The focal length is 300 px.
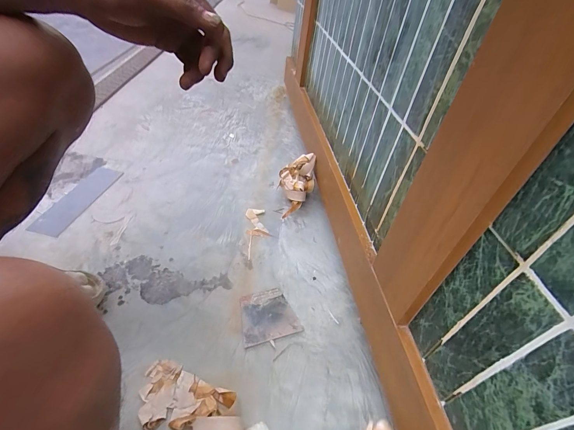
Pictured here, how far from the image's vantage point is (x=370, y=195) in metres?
0.524

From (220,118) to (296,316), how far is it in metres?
0.814

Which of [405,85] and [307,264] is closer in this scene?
[405,85]

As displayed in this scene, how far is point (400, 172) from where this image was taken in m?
0.419

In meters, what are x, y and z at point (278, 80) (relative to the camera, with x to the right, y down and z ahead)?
(-0.041, -0.623, 1.379)

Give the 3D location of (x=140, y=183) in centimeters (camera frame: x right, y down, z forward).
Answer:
(-38.2, -8.2, 77.7)

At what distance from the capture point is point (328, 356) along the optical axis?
1.731 feet

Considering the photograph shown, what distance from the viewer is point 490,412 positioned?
274mm

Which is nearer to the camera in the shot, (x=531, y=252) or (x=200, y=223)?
(x=531, y=252)

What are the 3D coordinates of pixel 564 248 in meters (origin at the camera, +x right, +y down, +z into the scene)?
(0.196, 0.024, 0.212)

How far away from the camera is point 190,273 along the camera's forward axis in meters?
0.618

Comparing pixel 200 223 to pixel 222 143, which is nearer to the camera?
pixel 200 223

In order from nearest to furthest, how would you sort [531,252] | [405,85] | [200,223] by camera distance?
1. [531,252]
2. [405,85]
3. [200,223]

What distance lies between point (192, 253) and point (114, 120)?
0.628m

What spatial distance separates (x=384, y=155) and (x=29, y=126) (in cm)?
44.9

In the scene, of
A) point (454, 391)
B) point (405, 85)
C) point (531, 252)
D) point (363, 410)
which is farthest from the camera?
point (363, 410)

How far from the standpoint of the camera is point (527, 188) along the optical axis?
0.238 m

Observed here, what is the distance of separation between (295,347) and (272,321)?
0.201ft

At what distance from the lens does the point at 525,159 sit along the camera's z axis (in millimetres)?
233

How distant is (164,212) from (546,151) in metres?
0.704

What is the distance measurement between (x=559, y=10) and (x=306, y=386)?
532 mm

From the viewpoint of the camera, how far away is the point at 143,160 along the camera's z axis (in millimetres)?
858

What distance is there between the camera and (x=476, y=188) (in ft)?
0.897
